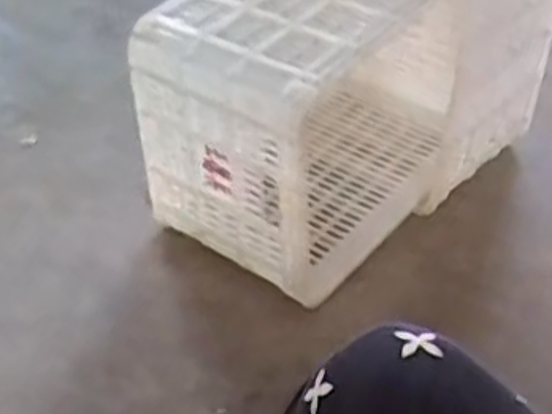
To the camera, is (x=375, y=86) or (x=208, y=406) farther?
(x=375, y=86)

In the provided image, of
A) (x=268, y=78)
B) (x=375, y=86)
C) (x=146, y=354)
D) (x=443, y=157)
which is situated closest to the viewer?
(x=268, y=78)

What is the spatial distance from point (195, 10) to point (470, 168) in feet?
1.632

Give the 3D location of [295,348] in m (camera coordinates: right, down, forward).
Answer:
(0.027, 0.190, 1.189)

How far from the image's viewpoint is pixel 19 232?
1294 millimetres

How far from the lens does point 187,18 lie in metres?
1.126

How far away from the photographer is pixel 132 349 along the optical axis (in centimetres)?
115.3

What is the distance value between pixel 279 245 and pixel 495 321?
1.000 ft

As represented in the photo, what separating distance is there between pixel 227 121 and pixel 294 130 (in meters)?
0.099

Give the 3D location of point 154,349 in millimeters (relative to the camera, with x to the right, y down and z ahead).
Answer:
(-159, 187, 1154)

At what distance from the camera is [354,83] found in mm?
1530

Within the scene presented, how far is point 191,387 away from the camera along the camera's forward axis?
1150 millimetres

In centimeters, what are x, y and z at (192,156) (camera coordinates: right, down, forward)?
(-11.1, -6.8, 118.0)

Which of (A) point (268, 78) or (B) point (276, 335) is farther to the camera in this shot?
(B) point (276, 335)

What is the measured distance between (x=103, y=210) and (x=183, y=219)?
149 mm

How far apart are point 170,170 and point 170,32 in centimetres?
20.6

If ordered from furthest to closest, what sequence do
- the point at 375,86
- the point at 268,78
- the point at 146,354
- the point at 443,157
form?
the point at 375,86 > the point at 443,157 > the point at 146,354 > the point at 268,78

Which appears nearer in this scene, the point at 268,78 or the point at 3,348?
the point at 268,78

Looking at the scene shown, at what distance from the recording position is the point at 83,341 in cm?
114.9

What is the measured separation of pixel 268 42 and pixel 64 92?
2.297 ft

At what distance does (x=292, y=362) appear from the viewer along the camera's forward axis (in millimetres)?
1172

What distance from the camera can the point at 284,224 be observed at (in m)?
1.139

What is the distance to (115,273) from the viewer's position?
130.1cm
